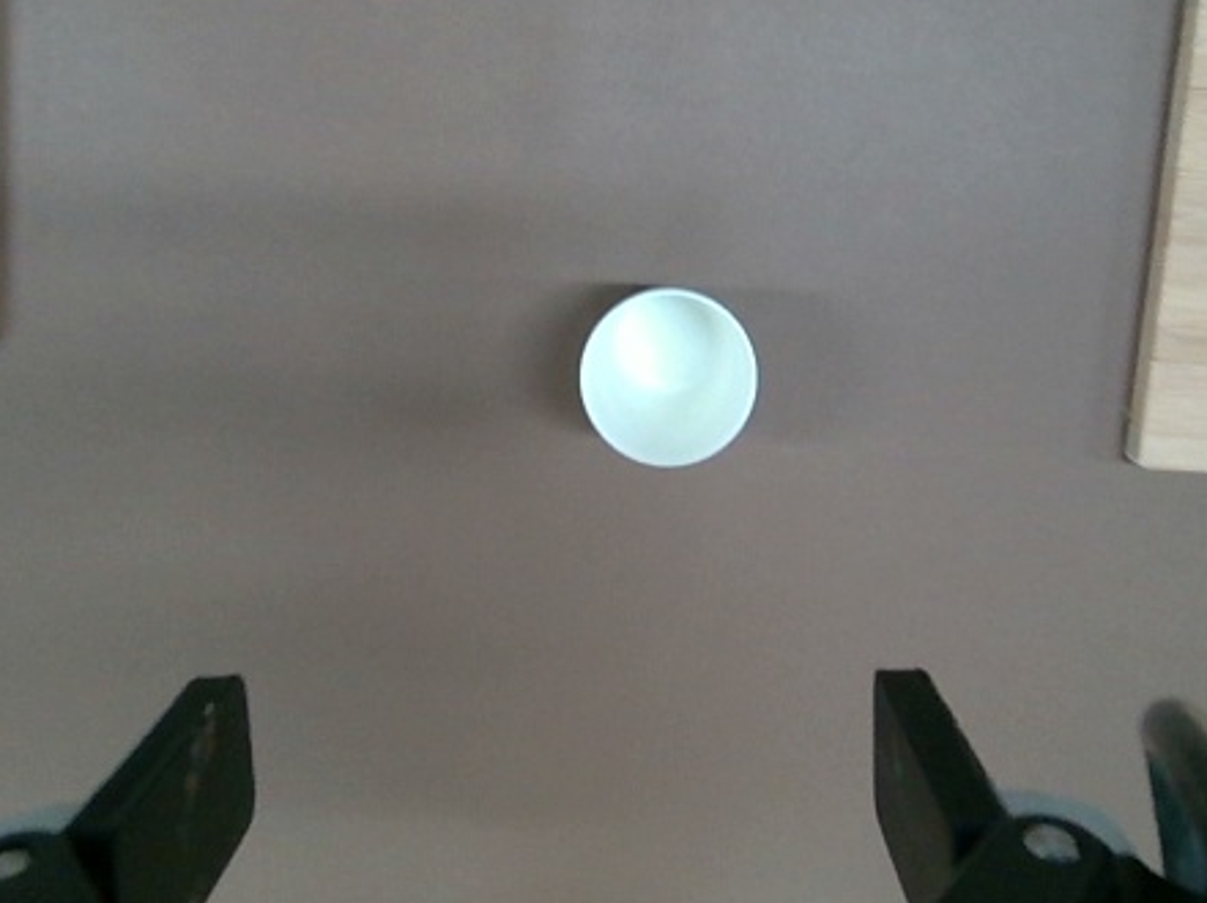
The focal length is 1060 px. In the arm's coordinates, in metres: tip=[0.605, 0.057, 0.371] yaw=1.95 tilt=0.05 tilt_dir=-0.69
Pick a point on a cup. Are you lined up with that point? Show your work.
Cup: pixel (669, 365)
Spot straight below the gripper: (629, 343)
Error right in the picture ≈ 0.017 m
Error up in the picture ≈ -0.011 m
Picture right, in the arm's axes = (cos(yaw), sin(yaw)) = (cos(1.95), sin(1.95)) = (-0.370, 0.929)
Picture up, in the arm's axes = (-sin(yaw), cos(yaw)) = (-0.929, -0.370)
Move = error right * picture right + error up * picture up = 0.017 * (-0.370, 0.929) + (-0.011) * (-0.929, -0.370) = (0.004, 0.020) m
Target = tip + move = (0.605, 0.057) + (0.004, 0.020) = (0.609, 0.077) m
Distance to move = sqrt(0.004^2 + 0.020^2) = 0.02040 m
Lined up (within 0.02 m)? 0.02040 >= 0.02, so no
